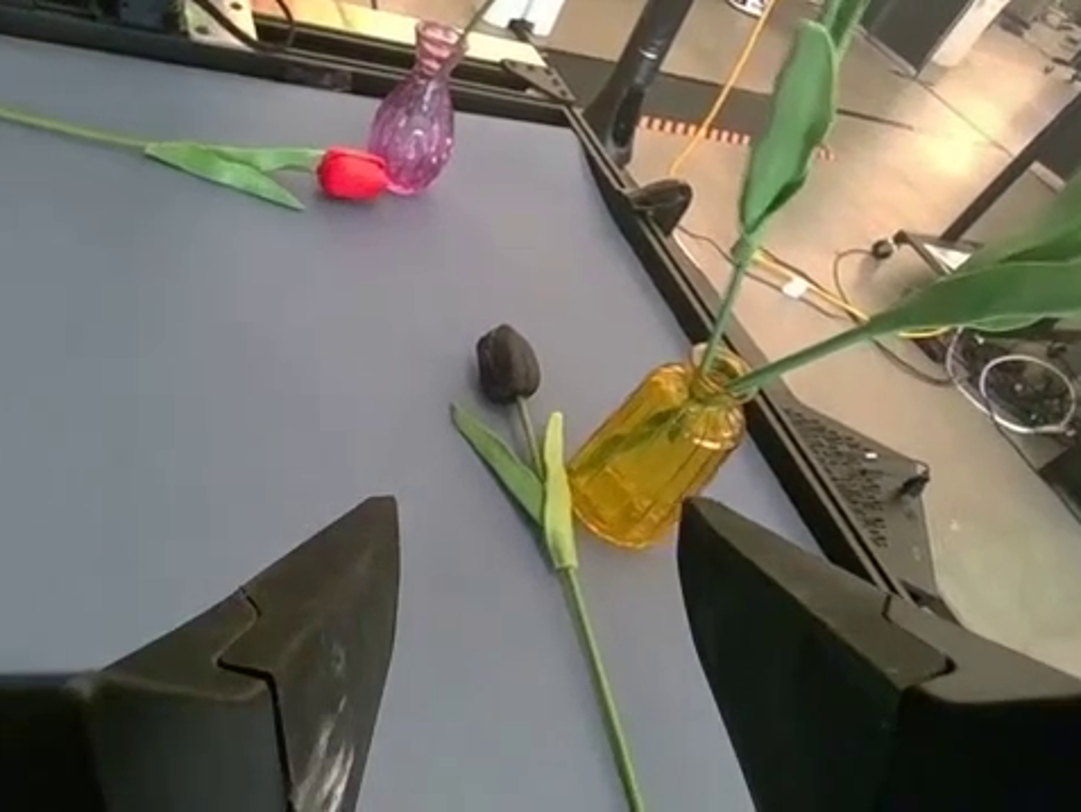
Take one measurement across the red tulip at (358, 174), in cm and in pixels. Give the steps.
Real span ≈ 4.7 cm
Edge pixels: (318, 174), (386, 174)
Apparent span = 386 - 318 = 68 px
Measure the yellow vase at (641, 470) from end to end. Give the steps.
Real span ≈ 11.7 cm
Edge pixels: (594, 532), (729, 355)
Apparent span = sqrt((729 - 594)^2 + (532 - 355)^2) = 223 px
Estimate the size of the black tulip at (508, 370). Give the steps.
Real span ≈ 4.3 cm
Edge pixels: (497, 326), (515, 397)
Apparent span = sqrt((515 - 497)^2 + (397 - 326)^2) = 73 px
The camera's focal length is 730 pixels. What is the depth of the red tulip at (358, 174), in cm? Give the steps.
Depth = focal length * real span / apparent span = 730 * 4.7 / 68 = 50.5 cm
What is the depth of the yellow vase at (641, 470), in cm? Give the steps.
Depth = focal length * real span / apparent span = 730 * 11.7 / 223 = 38.3 cm
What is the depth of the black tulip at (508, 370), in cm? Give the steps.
Depth = focal length * real span / apparent span = 730 * 4.3 / 73 = 43.0 cm
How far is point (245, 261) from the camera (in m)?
0.440
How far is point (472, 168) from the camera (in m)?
0.601
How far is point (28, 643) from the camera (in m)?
0.269
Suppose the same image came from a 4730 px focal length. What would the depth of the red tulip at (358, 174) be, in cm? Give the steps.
Depth = focal length * real span / apparent span = 4730 * 4.7 / 68 = 326.9 cm
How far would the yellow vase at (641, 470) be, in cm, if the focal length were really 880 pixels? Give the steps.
Depth = focal length * real span / apparent span = 880 * 11.7 / 223 = 46.2 cm
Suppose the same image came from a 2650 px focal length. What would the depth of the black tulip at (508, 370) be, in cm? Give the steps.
Depth = focal length * real span / apparent span = 2650 * 4.3 / 73 = 156.1 cm
